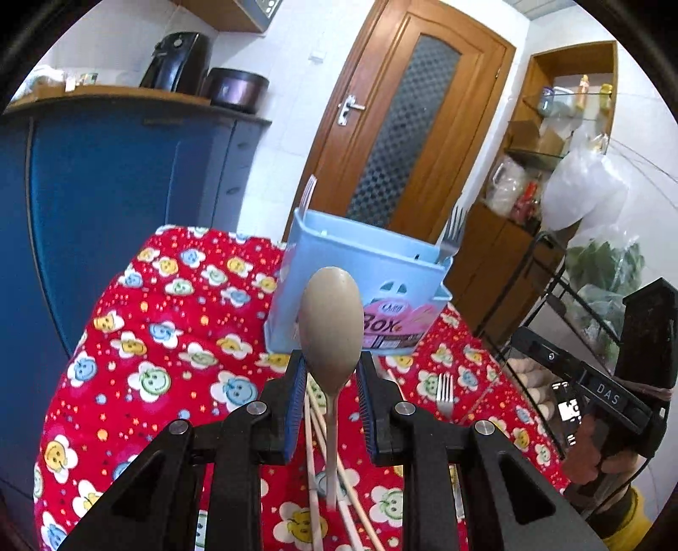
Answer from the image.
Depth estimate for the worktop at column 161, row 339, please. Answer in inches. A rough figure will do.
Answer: 9 in
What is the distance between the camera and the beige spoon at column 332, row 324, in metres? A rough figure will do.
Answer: 0.10 m
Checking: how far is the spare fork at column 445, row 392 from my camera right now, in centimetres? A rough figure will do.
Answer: 28 cm
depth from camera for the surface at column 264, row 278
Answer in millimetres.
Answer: 371 mm
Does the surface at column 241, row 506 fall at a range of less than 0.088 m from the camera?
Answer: yes
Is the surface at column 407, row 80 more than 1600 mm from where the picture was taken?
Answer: no
